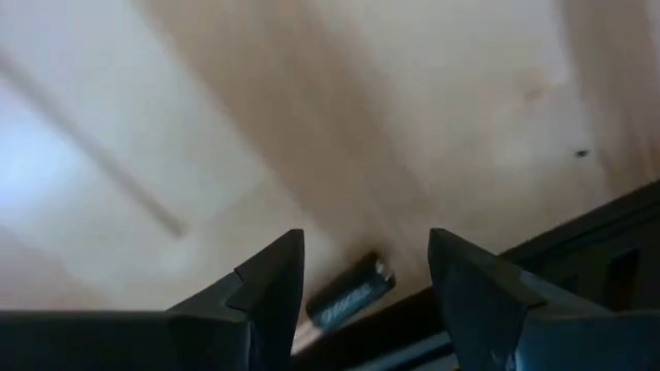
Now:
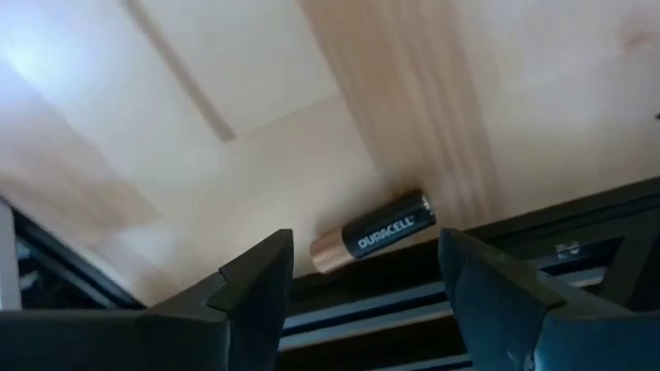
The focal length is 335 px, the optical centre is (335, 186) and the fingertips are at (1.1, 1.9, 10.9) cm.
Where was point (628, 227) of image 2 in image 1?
[580, 263]
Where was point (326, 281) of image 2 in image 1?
[299, 362]
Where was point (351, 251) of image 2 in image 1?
[318, 327]
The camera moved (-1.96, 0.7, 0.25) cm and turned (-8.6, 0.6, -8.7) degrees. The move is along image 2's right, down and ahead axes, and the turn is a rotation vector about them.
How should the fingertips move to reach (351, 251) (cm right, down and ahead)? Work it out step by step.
In image 1: (318, 327)
Lens distortion: small
Corrected for the turn = (318, 327) rotated by (8.6, -0.6, 8.7) degrees = (299, 267)
Shift in x = 299 - 351 = -52 px
Pixels from centre = 299 - 335 = -36 px
Depth = (focal length × move right - pixels from centre × move ahead) / shift = (335 × (-1.96) - (-36) × 0.25) / (-52) = (-656.6 - (-9)) / (-52) = -647.6 / (-52) = 12.5 cm
Right of the camera = (x - centre x) × depth / focal length = (351 - 335) × 12.5 / 335 = 0.6 cm
Down from the camera = (y - centre y) × depth / focal length = (251 - 186) × 12.5 / 335 = 2.4 cm
Offset = (right, down, depth) - fingertips = (0.6, 2.4, 12.5) - (1.1, 1.9, 10.9) = (-0.5, 0.5, 1.6) cm
Would closing now pinch that exact spot? maybe
